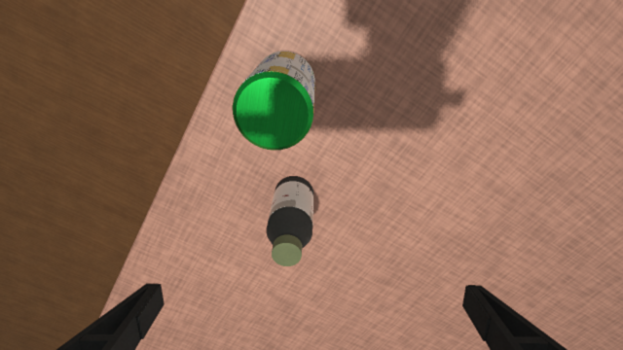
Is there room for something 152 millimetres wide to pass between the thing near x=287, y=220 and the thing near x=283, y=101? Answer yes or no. No.
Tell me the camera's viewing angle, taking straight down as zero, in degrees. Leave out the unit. 27
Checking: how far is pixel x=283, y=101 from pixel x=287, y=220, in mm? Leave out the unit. 136
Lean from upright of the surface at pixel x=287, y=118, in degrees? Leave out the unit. 90
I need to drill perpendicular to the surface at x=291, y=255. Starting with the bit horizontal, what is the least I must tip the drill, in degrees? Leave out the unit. 90
